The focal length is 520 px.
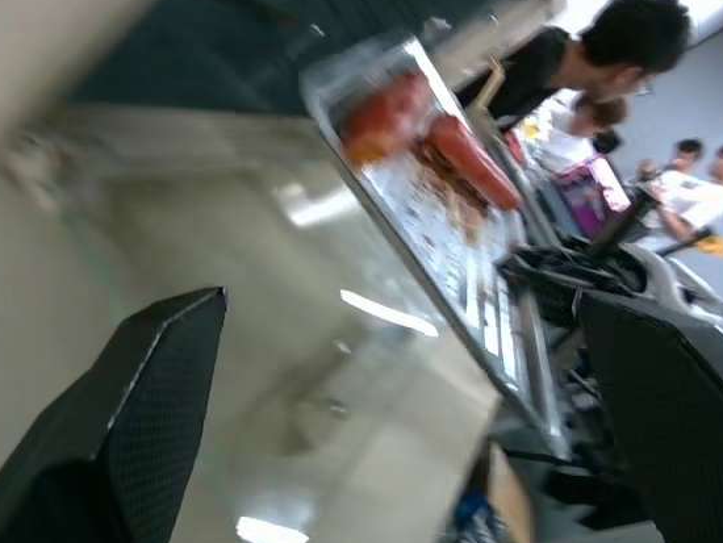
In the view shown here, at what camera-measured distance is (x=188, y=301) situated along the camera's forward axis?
3.43 inches

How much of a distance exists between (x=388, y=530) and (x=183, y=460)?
0.19 meters

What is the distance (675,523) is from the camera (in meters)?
0.07

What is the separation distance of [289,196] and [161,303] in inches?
8.13

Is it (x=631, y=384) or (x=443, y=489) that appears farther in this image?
(x=443, y=489)

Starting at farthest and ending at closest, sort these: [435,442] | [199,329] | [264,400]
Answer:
[435,442] > [264,400] > [199,329]

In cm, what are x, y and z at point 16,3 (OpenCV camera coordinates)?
(-8.8, -6.9, 13.0)

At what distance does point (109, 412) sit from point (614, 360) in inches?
3.09

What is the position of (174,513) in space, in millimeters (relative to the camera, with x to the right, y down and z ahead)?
(-27, 35, 74)

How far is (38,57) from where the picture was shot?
0.455ft

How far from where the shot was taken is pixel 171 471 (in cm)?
7.3

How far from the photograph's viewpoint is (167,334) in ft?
0.25

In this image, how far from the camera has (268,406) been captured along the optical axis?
21.4 centimetres

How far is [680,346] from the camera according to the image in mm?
72

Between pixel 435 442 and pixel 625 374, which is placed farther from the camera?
pixel 435 442

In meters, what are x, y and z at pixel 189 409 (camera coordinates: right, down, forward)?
(-0.027, 0.022, 0.082)

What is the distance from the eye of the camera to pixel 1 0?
131mm

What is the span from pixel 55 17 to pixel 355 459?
0.665 feet

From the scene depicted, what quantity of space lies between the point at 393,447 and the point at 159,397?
0.21m

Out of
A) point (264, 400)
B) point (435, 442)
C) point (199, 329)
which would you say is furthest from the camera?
point (435, 442)

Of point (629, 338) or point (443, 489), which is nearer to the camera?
point (629, 338)

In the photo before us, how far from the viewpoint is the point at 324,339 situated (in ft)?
0.85

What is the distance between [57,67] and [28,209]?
0.165 ft
